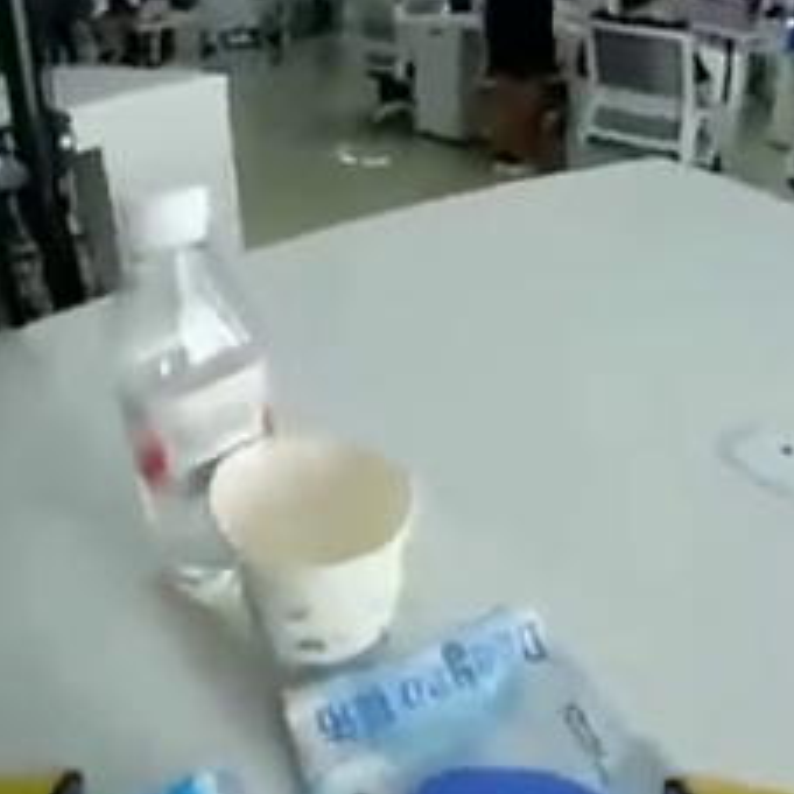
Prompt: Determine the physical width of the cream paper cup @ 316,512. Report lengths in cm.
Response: 5.4 centimeters.

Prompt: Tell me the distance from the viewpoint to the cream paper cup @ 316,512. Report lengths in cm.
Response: 25.0 centimeters.

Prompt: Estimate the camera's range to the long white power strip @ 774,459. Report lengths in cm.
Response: 38.3 centimeters.

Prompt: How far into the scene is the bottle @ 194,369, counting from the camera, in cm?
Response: 24.8 centimeters.

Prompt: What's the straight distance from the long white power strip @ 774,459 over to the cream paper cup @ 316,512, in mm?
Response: 293 millimeters.

